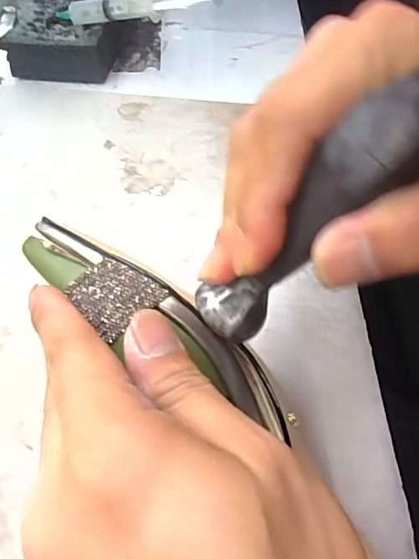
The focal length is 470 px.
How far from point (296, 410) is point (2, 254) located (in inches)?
7.37

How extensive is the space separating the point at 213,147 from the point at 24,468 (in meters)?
0.221

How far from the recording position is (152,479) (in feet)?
0.375

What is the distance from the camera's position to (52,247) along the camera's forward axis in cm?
19.6

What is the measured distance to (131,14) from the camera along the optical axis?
0.314 metres

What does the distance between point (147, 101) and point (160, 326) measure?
0.777 feet

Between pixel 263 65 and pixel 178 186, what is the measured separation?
0.148m

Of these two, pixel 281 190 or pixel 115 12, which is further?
pixel 115 12

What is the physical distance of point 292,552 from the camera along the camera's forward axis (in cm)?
11.5

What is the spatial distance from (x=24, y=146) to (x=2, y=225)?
0.067 m

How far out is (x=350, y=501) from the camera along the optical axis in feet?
0.731

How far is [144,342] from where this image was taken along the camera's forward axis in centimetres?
15.9

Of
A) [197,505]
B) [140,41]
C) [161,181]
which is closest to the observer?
[197,505]

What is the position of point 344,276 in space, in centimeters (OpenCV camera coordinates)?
(3.9, -0.2, 13.8)

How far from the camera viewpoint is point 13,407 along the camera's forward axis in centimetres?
23.6

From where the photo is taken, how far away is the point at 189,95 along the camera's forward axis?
356 mm

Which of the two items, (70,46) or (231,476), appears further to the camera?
(70,46)

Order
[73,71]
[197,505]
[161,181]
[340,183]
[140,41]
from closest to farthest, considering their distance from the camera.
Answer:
[197,505], [340,183], [161,181], [73,71], [140,41]

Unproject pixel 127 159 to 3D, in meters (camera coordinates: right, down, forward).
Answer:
(-0.056, -0.083, 0.316)

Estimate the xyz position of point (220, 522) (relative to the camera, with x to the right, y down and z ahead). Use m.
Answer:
(0.002, 0.052, 0.111)

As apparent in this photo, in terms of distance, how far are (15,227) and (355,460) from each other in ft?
0.742

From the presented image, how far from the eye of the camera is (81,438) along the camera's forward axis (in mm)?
122

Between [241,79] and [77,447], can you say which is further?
[241,79]
